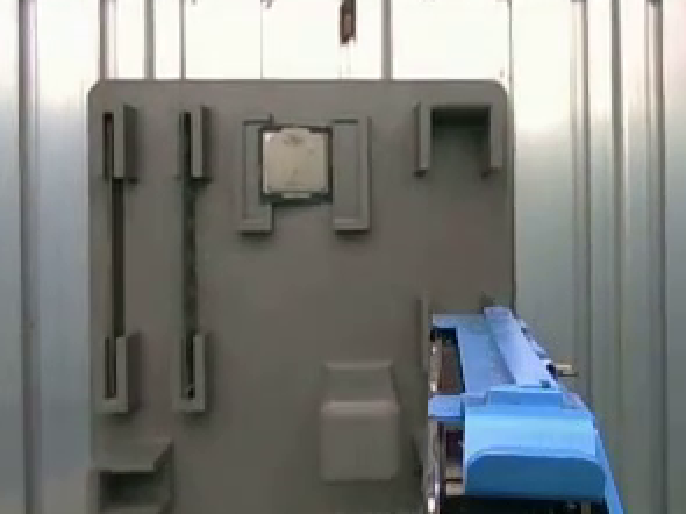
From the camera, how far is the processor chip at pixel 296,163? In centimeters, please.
45.3 centimeters

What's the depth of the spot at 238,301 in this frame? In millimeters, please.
464 millimeters

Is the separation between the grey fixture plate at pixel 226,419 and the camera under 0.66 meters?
yes

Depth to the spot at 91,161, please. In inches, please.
18.1 inches

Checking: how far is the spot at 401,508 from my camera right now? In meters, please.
0.469 meters

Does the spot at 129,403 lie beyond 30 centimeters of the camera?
yes

